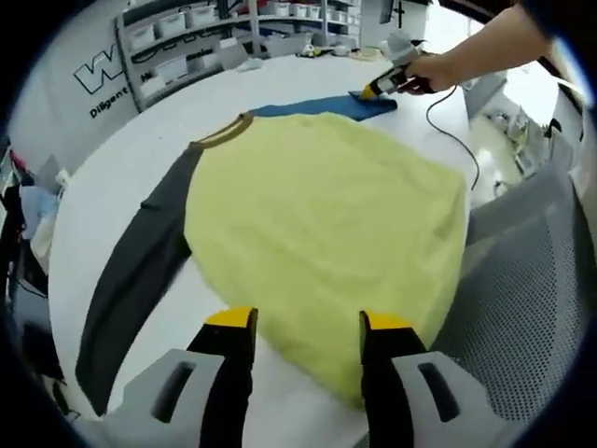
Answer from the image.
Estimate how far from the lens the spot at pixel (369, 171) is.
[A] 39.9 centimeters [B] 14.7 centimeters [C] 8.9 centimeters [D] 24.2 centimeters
D
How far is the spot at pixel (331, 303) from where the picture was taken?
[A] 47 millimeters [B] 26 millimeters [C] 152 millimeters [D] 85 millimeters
C
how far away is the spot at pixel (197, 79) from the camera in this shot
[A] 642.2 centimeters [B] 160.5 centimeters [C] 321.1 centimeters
B
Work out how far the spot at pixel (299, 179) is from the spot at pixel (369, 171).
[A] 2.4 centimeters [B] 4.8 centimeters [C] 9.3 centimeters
C
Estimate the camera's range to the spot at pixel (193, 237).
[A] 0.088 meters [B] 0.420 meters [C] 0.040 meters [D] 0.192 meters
D
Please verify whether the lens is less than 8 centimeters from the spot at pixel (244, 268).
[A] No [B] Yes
A
